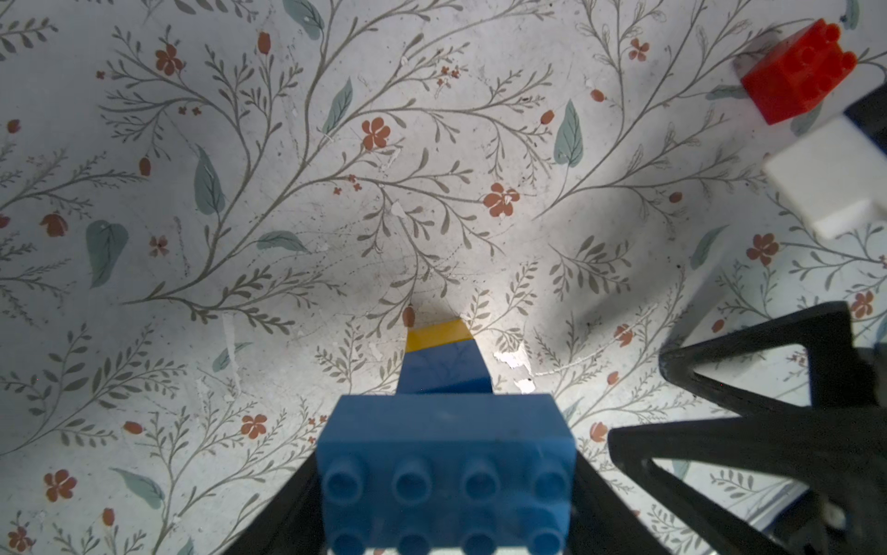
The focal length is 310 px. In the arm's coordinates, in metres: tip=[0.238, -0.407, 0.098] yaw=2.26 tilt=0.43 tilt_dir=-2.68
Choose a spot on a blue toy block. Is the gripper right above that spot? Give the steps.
Blue toy block: pixel (446, 461)
Going straight down, the gripper lands at: (443, 453)
Gap right in the image ≈ -0.001 m
Gap up in the image ≈ 0.013 m, ignoring height (the point only appears below the landing spot because of the viewpoint)
Image right, in the arm's axes = (cos(yaw), sin(yaw)) = (cos(2.26), sin(2.26)) = (-0.636, 0.772)
Image up, in the arm's axes = (-sin(yaw), cos(yaw)) = (-0.772, -0.636)
Move = gap right × image right + gap up × image up = -0.001 × (-0.636, 0.772) + 0.013 × (-0.772, -0.636) = (-0.009, -0.009) m
Goal = tip + move = (0.238, -0.407) + (-0.009, -0.009) = (0.229, -0.416) m
Distance to move = √((-0.009)² + (-0.009)²) = 0.013 m
Lined up (within 0.02 m)? 0.013 < 0.02, so yes
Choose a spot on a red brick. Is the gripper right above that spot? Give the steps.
Red brick: pixel (801, 72)
Going straight down, the gripper lands at: (443, 453)
Gap right in the image ≈ 0.194 m
Gap up in the image ≈ 0.146 m
Image right, in the arm's axes = (cos(yaw), sin(yaw)) = (cos(2.26), sin(2.26)) = (-0.636, 0.772)
Image up, in the arm's axes = (-sin(yaw), cos(yaw)) = (-0.772, -0.636)
Move = gap right × image right + gap up × image up = 0.194 × (-0.636, 0.772) + 0.146 × (-0.772, -0.636) = (-0.236, 0.057) m
Goal = tip + move = (0.238, -0.407) + (-0.236, 0.057) = (0.002, -0.350) m
Distance to move = √((-0.236)² + 0.057²) = 0.243 m
Lined up (within 0.02 m)? 0.243 ≥ 0.02, so no
